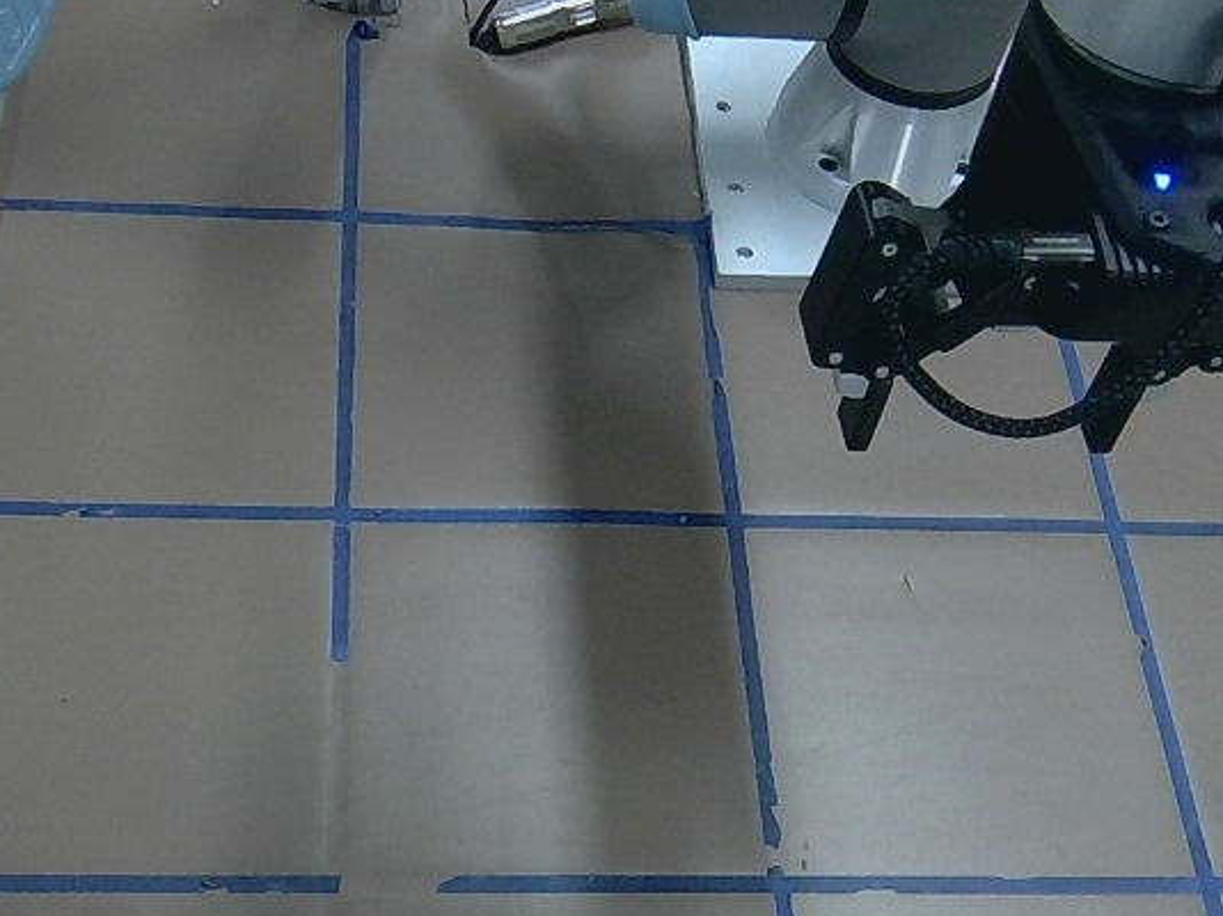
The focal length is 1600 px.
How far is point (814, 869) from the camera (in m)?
0.87
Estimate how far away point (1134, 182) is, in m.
0.43
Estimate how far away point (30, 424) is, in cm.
99.0
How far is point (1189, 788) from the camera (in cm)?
90.2
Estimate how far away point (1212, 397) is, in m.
1.04
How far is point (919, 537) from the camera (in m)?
0.98
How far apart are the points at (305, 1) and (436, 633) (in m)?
0.54
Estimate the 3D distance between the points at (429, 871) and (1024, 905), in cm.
32.3
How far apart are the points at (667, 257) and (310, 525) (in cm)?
32.7
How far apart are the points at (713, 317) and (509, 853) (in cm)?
40.6
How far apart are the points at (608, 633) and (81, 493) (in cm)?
32.9
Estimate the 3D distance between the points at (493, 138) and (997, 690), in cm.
52.7
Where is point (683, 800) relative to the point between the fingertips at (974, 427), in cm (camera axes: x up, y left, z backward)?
-16.7, 6.9, -28.8
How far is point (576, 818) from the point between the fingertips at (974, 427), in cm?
35.2
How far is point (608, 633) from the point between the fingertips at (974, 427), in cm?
36.6
